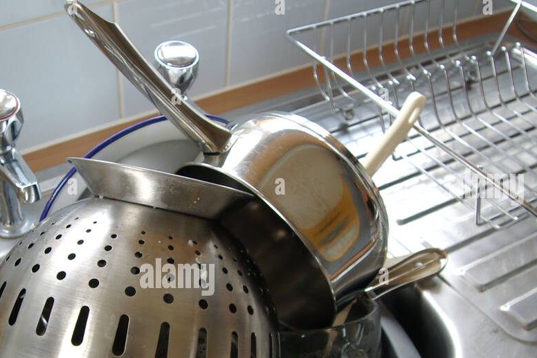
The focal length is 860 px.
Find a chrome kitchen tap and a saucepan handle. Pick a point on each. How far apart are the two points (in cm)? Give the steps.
Chrome kitchen tap: pixel (5, 159), depth ≈ 76.6 cm
Saucepan handle: pixel (147, 77), depth ≈ 63.0 cm
Gap in the image plane ≈ 13.5 cm
Depth gap = 76.6 - 63.0 = 13.6 cm
Distance = √(gap in the image plane² + depth gap²) = √(13.5² + 13.6²) = 19.2 cm
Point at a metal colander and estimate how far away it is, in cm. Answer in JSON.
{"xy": [132, 319], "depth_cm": 58.7}
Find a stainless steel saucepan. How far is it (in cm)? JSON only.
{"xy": [287, 182], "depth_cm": 64.8}
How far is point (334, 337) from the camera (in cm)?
73.9
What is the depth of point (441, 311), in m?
0.803
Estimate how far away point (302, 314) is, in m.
0.718
